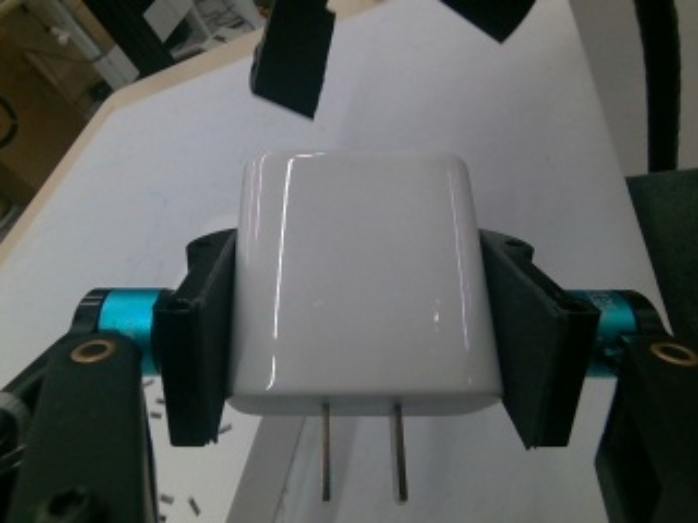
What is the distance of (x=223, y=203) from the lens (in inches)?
13.27

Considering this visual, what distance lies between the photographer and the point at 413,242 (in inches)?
3.27

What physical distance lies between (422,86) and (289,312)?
11.47 inches

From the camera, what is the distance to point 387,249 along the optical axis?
0.269 ft

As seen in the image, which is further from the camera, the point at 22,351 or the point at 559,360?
the point at 22,351

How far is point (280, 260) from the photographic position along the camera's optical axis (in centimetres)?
8.0

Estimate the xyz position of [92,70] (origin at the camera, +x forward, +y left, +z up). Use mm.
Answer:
(2835, 1608, 1199)

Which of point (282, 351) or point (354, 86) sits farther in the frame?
point (354, 86)

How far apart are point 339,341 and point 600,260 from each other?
165 mm

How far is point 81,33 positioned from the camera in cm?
235.8

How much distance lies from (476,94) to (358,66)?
0.121 meters

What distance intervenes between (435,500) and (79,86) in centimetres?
331.4

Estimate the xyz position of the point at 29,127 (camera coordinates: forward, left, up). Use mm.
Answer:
(2489, 1781, 749)

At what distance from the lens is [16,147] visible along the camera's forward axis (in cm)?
241.2

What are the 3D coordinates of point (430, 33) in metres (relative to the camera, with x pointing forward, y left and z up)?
(0.370, -0.062, 0.176)

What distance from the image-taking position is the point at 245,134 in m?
0.389

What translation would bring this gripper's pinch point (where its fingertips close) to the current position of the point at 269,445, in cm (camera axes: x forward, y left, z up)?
(6.9, 3.2, -6.5)

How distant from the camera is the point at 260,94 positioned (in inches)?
5.90

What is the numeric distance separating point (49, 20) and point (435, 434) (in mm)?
3198

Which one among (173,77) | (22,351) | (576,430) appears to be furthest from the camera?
(173,77)

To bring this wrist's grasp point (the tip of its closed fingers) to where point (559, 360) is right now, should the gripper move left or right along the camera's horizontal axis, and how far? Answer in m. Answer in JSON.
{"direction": "right", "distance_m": 0.028}

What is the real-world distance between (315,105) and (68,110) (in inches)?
125.24

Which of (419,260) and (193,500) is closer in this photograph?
(419,260)

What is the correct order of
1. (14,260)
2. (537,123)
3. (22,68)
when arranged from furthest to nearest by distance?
(22,68) > (14,260) > (537,123)

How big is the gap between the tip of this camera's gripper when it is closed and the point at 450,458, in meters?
0.096

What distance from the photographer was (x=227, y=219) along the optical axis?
12.65 inches

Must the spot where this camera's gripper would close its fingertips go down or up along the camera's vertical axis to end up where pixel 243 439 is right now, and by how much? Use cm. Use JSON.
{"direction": "down", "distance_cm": 6.0}
